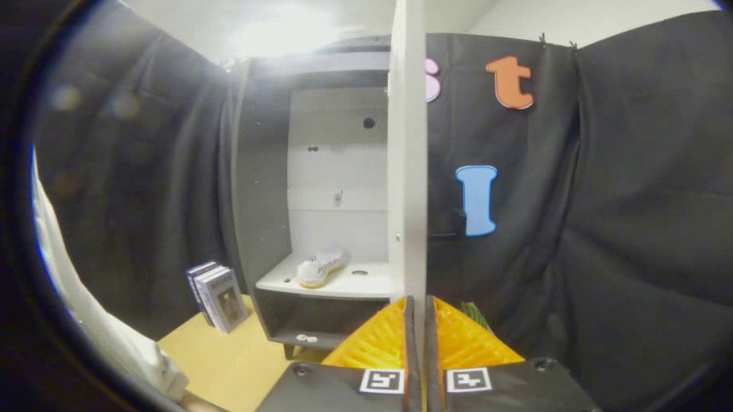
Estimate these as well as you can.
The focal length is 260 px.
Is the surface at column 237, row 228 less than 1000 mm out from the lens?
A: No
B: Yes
B
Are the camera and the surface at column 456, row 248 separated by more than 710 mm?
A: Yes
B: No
A
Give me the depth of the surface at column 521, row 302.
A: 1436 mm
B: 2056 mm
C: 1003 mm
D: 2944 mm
C
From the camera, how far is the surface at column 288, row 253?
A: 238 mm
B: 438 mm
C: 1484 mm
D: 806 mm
D
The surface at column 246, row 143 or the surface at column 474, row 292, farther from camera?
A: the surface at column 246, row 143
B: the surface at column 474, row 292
B
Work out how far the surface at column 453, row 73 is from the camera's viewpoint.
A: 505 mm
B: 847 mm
B
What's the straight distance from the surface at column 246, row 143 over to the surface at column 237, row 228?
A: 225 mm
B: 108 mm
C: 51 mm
A
